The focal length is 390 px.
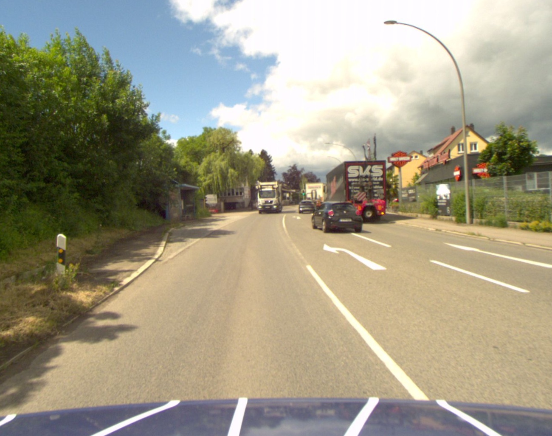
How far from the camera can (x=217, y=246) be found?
14.2 meters

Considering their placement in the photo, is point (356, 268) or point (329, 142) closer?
point (356, 268)

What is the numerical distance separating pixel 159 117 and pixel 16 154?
843 cm

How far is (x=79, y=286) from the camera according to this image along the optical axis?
749 centimetres

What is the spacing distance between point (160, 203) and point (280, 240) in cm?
1496

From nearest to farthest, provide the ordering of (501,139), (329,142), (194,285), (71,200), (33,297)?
(33,297), (194,285), (71,200), (501,139), (329,142)

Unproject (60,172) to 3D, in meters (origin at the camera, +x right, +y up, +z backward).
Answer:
(-7.70, 1.62, -13.05)

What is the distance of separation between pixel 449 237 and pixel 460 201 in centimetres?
532

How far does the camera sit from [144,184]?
26589mm

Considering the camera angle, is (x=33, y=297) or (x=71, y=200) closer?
(x=33, y=297)

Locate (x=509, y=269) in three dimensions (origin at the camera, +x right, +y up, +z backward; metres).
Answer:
(5.08, -1.13, -9.07)

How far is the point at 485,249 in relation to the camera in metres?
12.5

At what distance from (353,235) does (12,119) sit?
43.8ft

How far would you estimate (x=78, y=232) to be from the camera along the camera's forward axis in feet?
41.7

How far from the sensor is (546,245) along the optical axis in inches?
491

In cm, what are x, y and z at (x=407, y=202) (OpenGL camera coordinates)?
(948, 119, -2943)

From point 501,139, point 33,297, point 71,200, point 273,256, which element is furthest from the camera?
point 501,139

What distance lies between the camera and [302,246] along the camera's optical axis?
13607 millimetres

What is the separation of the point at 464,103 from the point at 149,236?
16.4 meters

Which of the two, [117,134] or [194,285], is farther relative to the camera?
[117,134]

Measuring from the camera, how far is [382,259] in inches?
416

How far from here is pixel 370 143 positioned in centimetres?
4481

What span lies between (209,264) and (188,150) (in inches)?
2190
